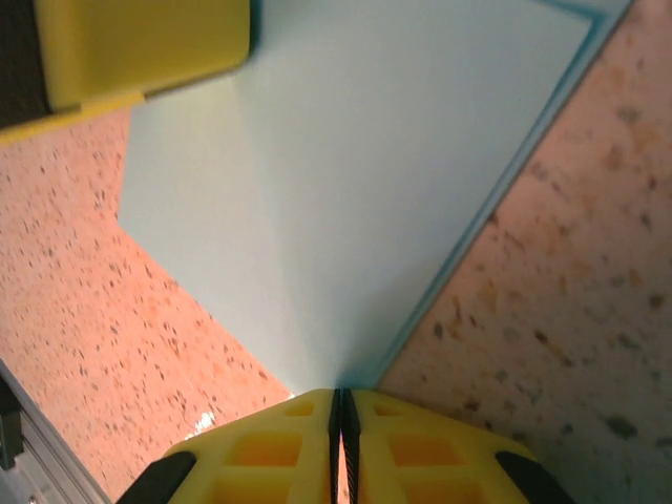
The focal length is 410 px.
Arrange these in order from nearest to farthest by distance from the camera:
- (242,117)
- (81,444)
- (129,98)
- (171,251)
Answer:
(129,98) < (242,117) < (171,251) < (81,444)

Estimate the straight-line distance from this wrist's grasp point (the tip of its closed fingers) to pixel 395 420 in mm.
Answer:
23

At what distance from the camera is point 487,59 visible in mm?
60

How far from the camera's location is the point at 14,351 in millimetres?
230

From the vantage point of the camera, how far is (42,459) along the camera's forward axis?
25.3cm

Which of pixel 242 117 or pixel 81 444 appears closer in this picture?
pixel 242 117

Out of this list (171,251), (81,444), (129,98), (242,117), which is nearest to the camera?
(129,98)

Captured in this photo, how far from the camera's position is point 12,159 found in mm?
166

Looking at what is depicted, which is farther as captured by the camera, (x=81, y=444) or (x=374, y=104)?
(x=81, y=444)

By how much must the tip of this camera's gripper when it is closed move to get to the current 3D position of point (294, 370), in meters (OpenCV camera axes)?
(-0.012, -0.007, 0.008)

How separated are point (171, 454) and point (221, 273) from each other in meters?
0.052

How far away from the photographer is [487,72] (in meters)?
0.061

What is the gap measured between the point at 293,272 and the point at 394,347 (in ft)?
0.091

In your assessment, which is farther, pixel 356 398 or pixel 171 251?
pixel 171 251

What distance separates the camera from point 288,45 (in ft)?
0.258

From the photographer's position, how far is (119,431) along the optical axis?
0.174 meters

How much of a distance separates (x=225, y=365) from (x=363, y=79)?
86mm

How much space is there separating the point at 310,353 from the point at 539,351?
0.050 meters

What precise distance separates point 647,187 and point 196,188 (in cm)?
9.2

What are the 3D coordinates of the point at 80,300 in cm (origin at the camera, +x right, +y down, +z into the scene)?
(-10.3, 1.8, 16.3)

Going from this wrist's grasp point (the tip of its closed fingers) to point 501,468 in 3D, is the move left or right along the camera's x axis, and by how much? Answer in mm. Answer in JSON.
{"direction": "right", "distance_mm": 22}

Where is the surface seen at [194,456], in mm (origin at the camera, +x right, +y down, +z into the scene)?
(-22, 30, 62)

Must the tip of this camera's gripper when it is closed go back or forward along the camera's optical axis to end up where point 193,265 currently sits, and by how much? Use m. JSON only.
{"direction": "forward", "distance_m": 0.020}

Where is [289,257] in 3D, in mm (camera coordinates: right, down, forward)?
(-11, 0, 92)

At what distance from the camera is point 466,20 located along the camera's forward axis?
6.0cm

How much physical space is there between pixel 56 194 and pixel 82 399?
98mm

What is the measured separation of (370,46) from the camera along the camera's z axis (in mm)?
70
